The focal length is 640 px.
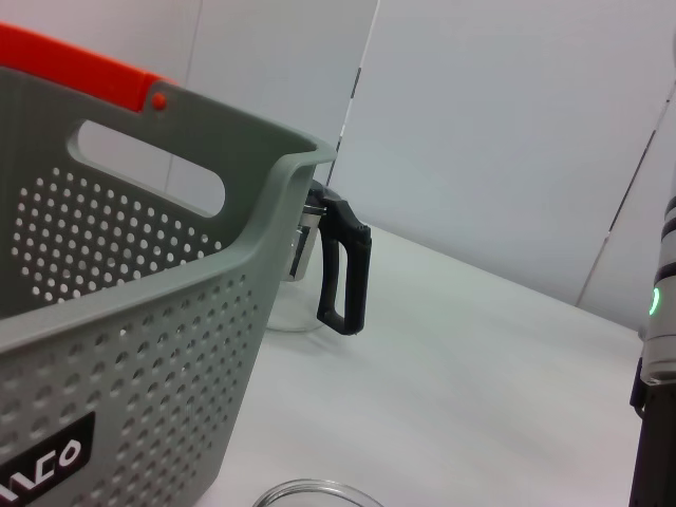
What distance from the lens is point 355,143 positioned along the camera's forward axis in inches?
36.32

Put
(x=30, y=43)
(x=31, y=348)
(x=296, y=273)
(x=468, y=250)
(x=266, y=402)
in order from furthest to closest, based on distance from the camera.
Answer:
(x=468, y=250), (x=296, y=273), (x=266, y=402), (x=30, y=43), (x=31, y=348)

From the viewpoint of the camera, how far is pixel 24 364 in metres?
0.169

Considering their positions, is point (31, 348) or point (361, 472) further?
point (361, 472)

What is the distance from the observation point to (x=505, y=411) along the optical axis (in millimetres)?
531

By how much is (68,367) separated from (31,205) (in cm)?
25.0

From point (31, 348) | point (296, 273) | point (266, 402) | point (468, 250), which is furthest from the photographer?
point (468, 250)

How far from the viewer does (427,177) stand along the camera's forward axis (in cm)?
90.4

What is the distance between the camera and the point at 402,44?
861 mm

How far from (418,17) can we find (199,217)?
594mm

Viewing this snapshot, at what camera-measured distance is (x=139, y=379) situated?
223 millimetres

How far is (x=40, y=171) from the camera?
395mm

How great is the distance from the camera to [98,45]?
49.0 centimetres

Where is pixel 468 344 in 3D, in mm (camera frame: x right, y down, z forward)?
(135, 86, 636)

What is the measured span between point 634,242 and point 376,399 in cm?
51.7

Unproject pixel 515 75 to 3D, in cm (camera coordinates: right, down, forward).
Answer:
(23.6, -23.3, 82.8)

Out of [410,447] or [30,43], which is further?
[410,447]

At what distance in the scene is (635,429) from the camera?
0.570 meters

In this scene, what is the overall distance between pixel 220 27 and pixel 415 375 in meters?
0.365

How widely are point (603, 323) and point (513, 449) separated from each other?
0.406m

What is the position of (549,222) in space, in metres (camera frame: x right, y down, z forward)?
(0.293, -0.048, 0.867)

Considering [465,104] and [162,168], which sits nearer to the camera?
[162,168]

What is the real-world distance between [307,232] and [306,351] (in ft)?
0.320
